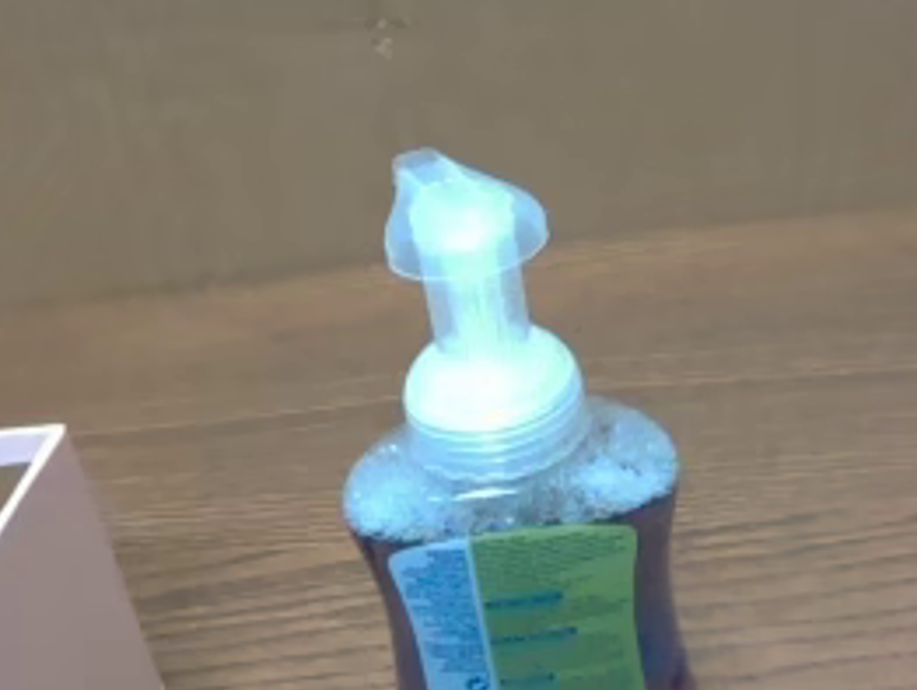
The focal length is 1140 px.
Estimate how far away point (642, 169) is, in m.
0.601
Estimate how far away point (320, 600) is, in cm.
39.5
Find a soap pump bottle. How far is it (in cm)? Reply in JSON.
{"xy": [509, 502], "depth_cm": 26.1}
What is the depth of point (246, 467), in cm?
48.0
